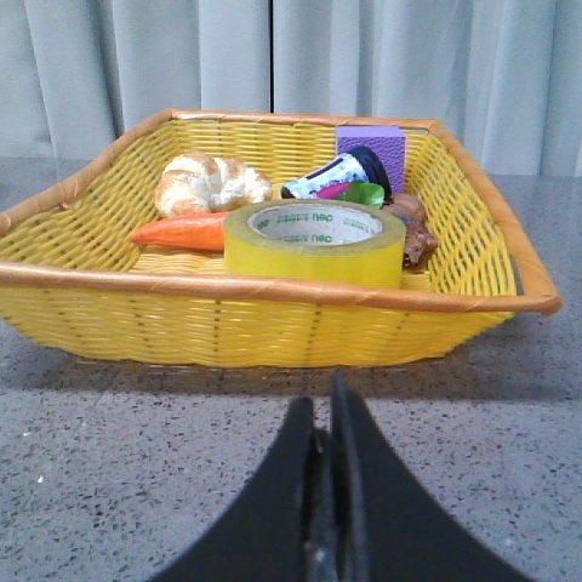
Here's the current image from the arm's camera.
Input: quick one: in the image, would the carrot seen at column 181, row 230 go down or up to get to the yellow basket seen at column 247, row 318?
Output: down
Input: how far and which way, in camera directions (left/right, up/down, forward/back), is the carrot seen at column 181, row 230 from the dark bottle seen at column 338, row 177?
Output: 11.6 centimetres to the left; 4.5 centimetres down; 3.7 centimetres back
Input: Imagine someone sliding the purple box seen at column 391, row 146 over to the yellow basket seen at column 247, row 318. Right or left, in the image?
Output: left
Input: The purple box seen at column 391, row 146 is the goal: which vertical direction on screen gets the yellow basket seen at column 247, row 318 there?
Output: up
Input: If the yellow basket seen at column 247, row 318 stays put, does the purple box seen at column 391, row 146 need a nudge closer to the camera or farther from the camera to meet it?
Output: closer
